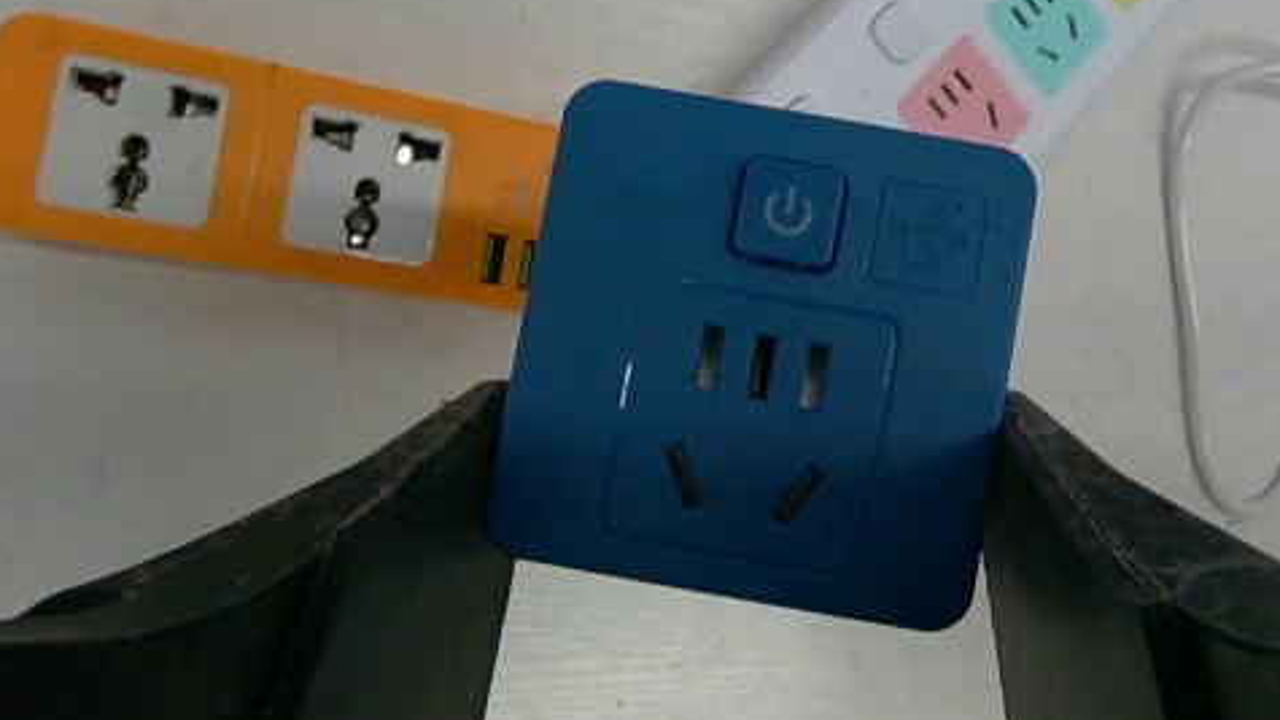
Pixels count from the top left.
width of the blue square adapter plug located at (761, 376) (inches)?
Probably around 2.3 inches.
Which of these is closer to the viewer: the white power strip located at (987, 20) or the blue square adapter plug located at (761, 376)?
That would be the blue square adapter plug.
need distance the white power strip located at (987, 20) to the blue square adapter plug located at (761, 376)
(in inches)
That's roughly 8.7 inches.
